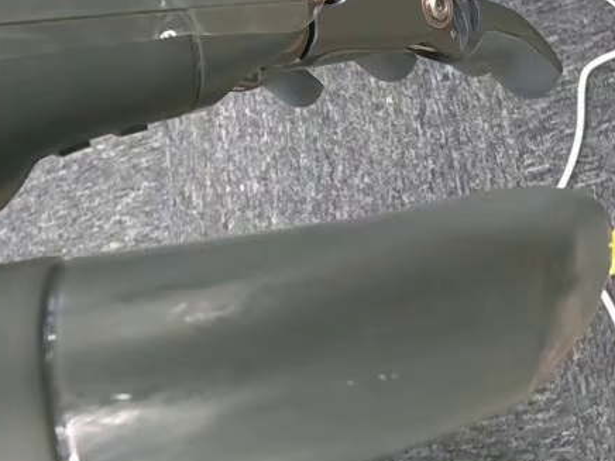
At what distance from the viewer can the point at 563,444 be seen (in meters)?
0.587

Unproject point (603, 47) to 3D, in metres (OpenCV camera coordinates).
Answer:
(0.323, -0.201, 0.630)

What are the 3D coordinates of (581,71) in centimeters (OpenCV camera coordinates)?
(30.2, -17.6, 63.8)

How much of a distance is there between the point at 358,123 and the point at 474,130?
15.4cm

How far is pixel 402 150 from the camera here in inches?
28.99

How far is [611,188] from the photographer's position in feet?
1.971

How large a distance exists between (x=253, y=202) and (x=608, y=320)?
0.473 meters

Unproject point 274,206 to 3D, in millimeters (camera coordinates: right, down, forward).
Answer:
(-41, -32, 820)

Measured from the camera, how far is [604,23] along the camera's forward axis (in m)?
0.633

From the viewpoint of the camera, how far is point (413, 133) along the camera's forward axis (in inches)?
28.84

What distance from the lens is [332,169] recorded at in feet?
2.572

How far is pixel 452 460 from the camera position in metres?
0.646

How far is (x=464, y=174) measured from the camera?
69.1 centimetres

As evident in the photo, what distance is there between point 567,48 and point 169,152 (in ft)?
1.884

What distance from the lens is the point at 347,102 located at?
789 mm

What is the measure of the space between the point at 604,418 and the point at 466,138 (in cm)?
33.9
